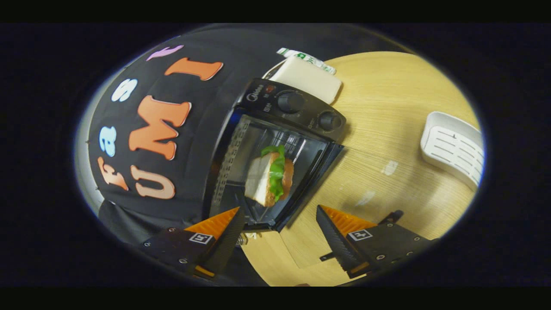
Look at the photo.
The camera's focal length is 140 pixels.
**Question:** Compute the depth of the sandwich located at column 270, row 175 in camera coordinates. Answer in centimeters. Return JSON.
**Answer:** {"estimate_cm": 22.3}

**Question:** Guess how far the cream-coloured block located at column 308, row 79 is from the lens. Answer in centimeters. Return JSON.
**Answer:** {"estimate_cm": 23.5}

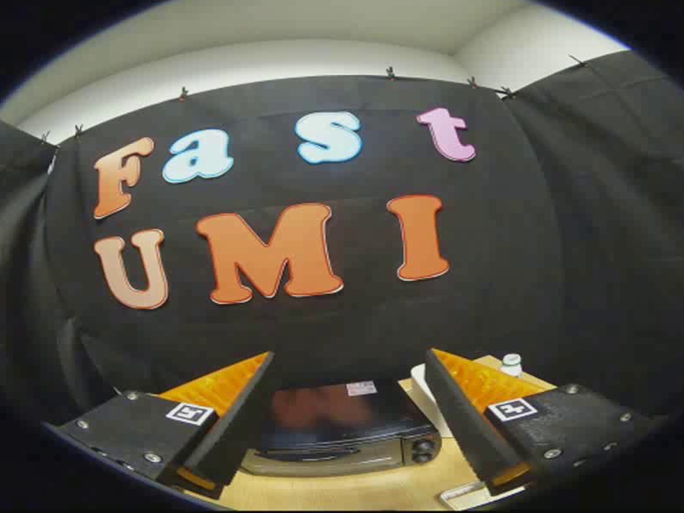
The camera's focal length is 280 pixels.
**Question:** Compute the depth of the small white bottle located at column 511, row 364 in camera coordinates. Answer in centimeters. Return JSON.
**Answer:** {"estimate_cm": 45.3}

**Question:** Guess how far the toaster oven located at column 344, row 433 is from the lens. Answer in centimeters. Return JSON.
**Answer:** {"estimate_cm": 33.8}

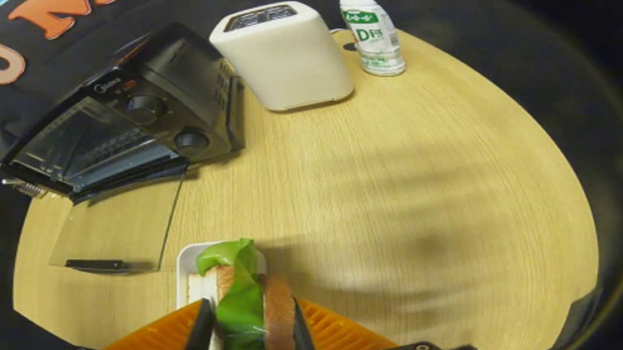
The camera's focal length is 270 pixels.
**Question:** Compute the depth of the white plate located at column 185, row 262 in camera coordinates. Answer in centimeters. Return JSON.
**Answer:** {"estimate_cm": 20.4}

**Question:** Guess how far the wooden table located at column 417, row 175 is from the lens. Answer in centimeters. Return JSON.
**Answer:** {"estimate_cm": 26.8}

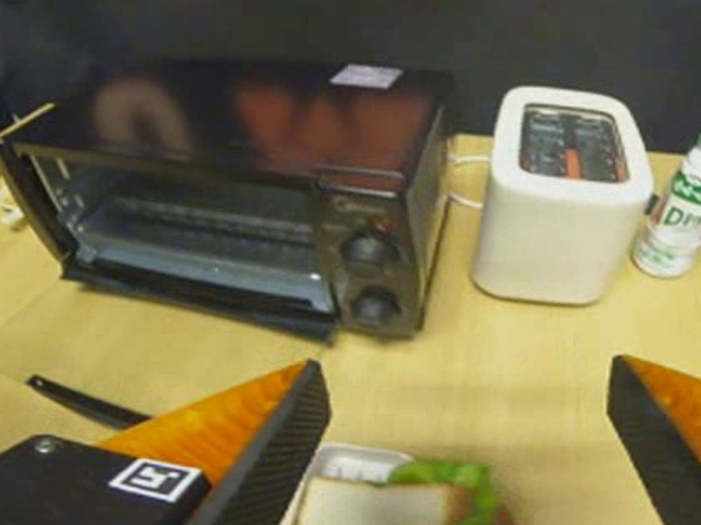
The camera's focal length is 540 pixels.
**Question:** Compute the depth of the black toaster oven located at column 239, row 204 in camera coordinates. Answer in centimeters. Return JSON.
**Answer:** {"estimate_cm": 53.3}

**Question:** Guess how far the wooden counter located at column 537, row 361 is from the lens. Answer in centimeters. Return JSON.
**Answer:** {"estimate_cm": 42.2}

